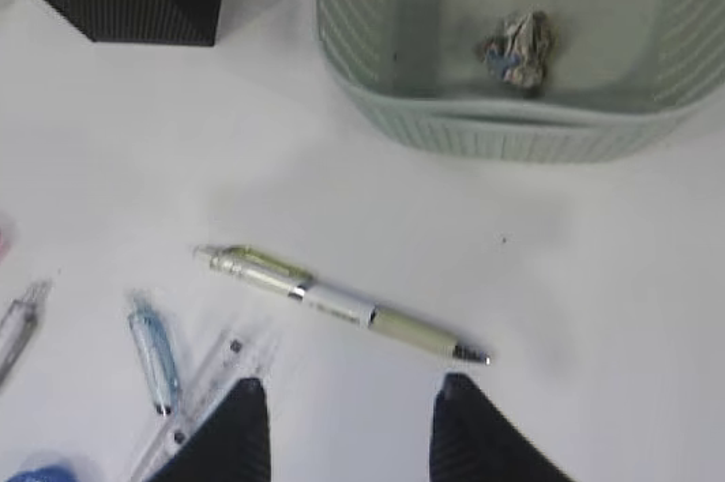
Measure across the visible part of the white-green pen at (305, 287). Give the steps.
True size ≈ 14.7 cm
Opposite edges: (203, 246), (489, 362)
Size in pixels = sqrt((489 - 203)^2 + (362 - 246)^2) = 309 px
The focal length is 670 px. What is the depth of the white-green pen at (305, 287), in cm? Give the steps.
Depth = focal length * true size / size in pixels = 670 * 14.7 / 309 = 31.9 cm
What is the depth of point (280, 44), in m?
0.35
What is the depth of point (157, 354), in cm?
31.6
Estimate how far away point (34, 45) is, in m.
0.37
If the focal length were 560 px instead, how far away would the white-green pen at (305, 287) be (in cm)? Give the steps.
Depth = focal length * true size / size in pixels = 560 * 14.7 / 309 = 26.6 cm
